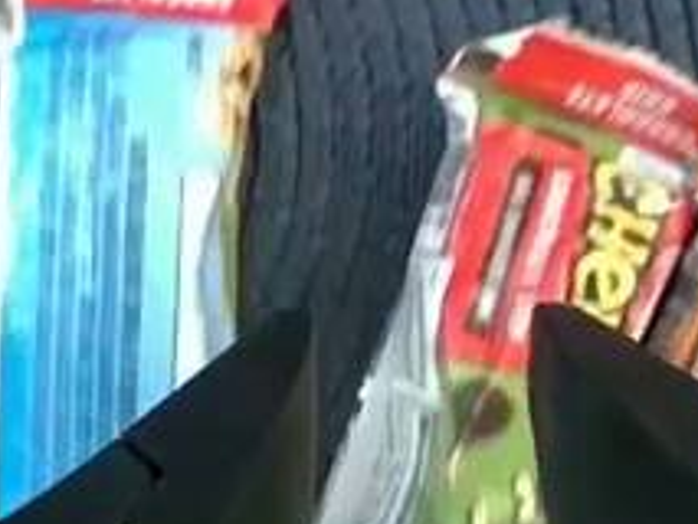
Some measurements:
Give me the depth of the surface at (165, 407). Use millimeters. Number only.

81

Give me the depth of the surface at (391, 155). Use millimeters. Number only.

152

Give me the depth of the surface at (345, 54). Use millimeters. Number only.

151

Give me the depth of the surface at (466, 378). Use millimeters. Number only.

135

